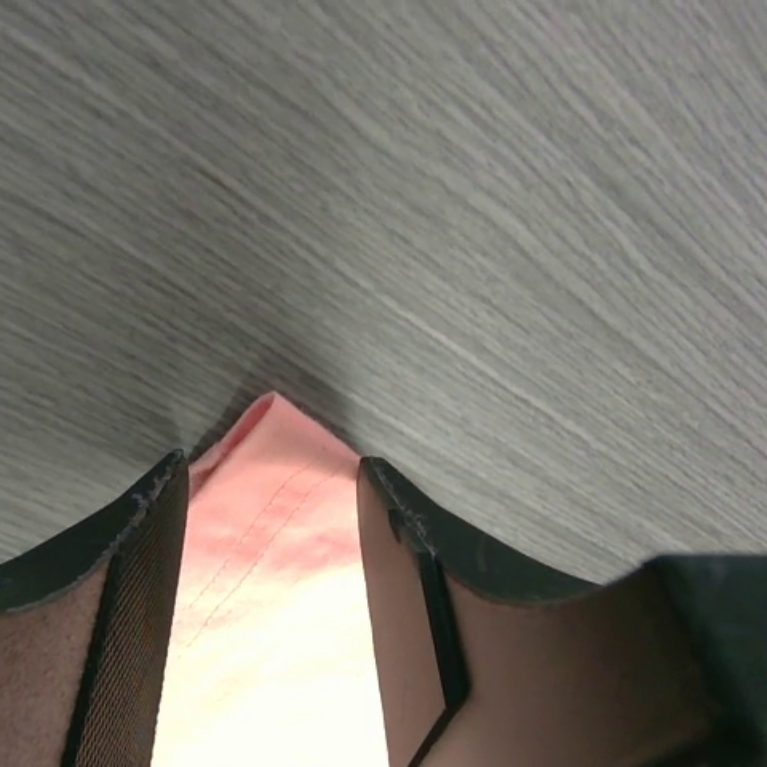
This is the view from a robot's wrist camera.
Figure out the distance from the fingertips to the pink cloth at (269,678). 8.0 centimetres
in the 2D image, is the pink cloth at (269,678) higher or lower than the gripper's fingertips lower
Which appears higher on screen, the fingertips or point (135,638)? the fingertips
